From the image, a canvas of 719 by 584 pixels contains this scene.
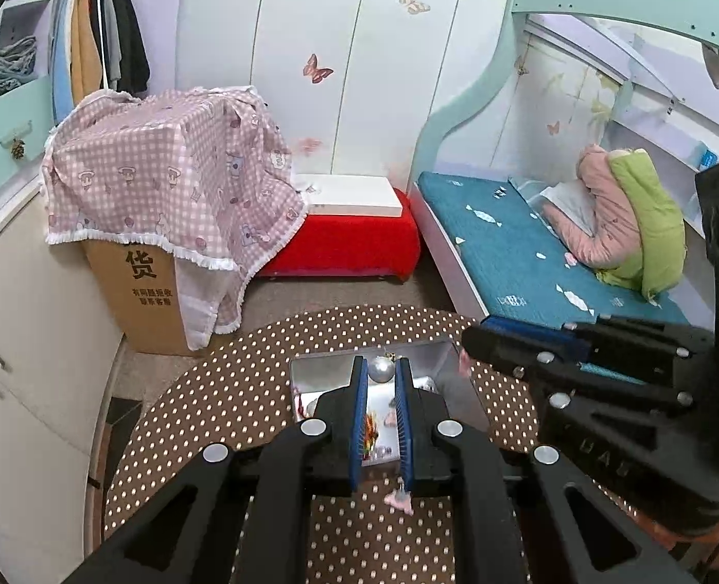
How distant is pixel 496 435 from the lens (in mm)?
271

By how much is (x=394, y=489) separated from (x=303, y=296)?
1149mm

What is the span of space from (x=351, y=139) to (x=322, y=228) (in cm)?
45.8

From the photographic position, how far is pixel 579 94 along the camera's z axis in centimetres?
111.5

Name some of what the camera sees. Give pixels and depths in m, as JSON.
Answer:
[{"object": "white slab", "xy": [354, 196], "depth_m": 1.248}, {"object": "pink trinket", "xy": [399, 499], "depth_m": 0.216}, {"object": "round brown dotted table", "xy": [225, 409], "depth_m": 0.263}, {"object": "pearl earring", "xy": [380, 369], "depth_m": 0.126}, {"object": "pink checked cloth", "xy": [173, 173], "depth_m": 0.578}, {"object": "teal mattress", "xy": [524, 259], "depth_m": 1.008}]

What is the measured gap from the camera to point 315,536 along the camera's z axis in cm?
19.2

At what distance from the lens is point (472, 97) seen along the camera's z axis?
1.162 metres

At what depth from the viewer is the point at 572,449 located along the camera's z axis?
0.071m

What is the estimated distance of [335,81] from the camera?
3.589 feet

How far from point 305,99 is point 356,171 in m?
0.419

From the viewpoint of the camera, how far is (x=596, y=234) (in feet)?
3.232

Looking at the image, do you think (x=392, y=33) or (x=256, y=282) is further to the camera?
(x=256, y=282)

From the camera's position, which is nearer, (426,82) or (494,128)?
(426,82)

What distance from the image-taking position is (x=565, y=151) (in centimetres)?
135.6

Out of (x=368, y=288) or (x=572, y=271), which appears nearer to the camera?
(x=572, y=271)

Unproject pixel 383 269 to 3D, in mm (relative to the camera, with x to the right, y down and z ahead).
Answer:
(106, -97, 1385)

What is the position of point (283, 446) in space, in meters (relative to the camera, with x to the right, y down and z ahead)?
(-0.019, 0.037, 0.068)

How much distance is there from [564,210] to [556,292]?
48.1cm
